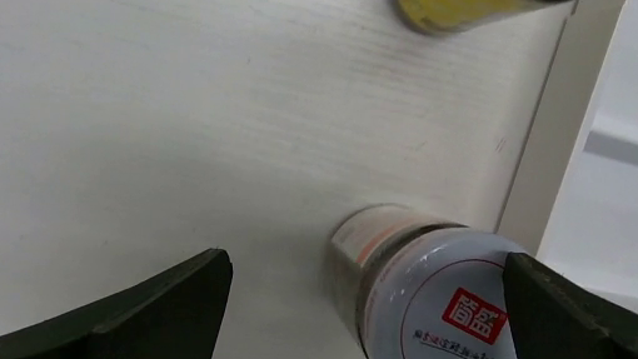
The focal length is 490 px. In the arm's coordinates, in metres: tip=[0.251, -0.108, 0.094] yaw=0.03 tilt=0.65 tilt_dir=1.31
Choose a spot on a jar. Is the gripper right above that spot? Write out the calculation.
Jar: pixel (417, 278)
Where the gripper would land: (331, 197)
Offset right in the picture ~ 0.013 m
Offset up in the picture ~ 0.000 m
Picture right, in the arm's axes = (cos(yaw), sin(yaw)) = (cos(0.03), sin(0.03)) = (1.000, 0.030)
Picture up, in the arm's axes = (-sin(yaw), cos(yaw)) = (-0.030, 1.000)
Move = offset right * picture right + offset up * picture up = 0.013 * (1.000, 0.030) + 0.000 * (-0.030, 1.000) = (0.013, 0.000) m
Target = tip + move = (0.251, -0.108) + (0.013, 0.000) = (0.264, -0.108) m
Distance to move = sqrt(0.013**2 + 0.000**2) = 0.013 m
Lined up (within 0.02 m)? 0.013 < 0.02, so yes
